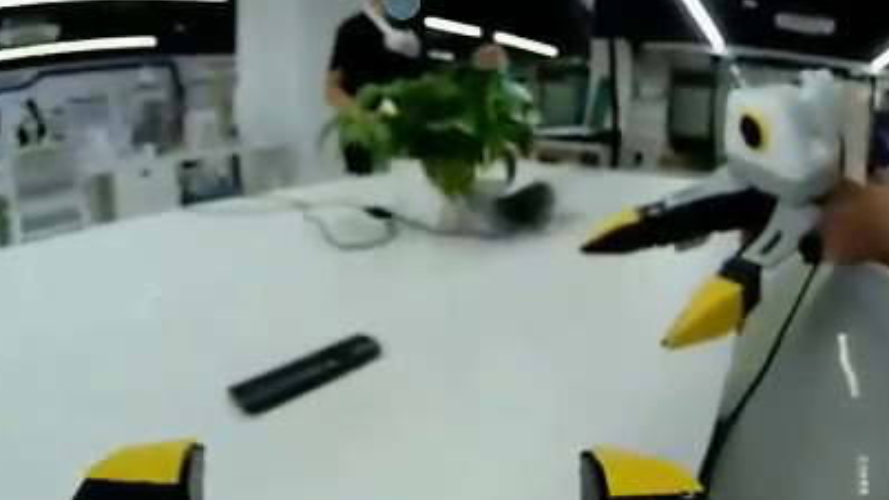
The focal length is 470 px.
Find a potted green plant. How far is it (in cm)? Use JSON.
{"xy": [458, 120], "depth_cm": 75.8}
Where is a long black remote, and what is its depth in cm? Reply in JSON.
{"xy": [273, 388], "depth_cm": 36.0}
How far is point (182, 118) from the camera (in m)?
3.70
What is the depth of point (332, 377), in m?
0.39
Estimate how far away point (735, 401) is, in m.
0.32
